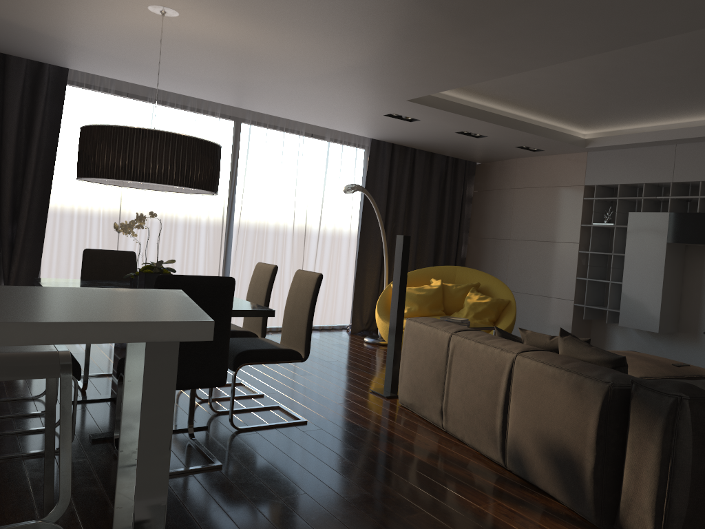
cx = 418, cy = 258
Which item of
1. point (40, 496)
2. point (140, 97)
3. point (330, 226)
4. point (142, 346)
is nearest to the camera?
point (142, 346)

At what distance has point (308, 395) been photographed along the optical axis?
15.0ft

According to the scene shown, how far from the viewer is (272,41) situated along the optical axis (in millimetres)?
4138

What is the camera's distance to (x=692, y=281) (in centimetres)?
655

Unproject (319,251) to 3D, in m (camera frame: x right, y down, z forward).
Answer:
(-1.29, -0.09, 7.82)

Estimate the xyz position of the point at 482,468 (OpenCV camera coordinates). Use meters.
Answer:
(0.35, 1.16, 3.35)

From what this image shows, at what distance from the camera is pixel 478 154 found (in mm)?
8178

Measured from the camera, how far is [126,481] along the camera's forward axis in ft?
5.71

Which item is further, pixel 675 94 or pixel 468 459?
pixel 675 94

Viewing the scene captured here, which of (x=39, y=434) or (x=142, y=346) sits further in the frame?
(x=39, y=434)

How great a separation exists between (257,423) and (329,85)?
9.48ft

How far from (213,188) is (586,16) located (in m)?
2.38

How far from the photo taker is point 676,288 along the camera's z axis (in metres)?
6.58

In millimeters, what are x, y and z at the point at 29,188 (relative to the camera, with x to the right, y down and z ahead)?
(-3493, -629, 5436)

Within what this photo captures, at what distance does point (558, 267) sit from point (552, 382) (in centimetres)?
470

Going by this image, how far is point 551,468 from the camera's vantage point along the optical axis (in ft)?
9.61

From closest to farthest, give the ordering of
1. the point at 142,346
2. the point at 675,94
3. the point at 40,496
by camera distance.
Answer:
the point at 142,346 → the point at 40,496 → the point at 675,94

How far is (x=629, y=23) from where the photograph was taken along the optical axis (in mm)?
3308

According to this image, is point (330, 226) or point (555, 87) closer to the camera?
point (555, 87)

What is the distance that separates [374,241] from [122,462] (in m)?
6.26

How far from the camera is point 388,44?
13.1 ft

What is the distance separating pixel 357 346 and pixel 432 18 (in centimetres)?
423

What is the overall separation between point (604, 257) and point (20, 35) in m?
6.15
